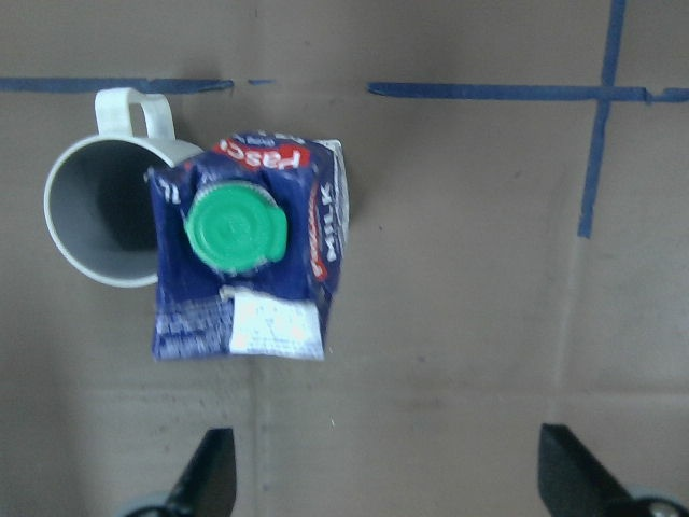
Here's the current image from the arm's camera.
- The cup sideways from the fingers: how far? In millimeters, please.
- 169 millimetres left
- The cup: still ahead of the fingertips after they advance 340 millimetres in the direction they face? Return a boolean.
- False
- Robot, how far up or down in your own frame do you need to shift to line up with the cup? In millimeters, please.
- 80 millimetres up
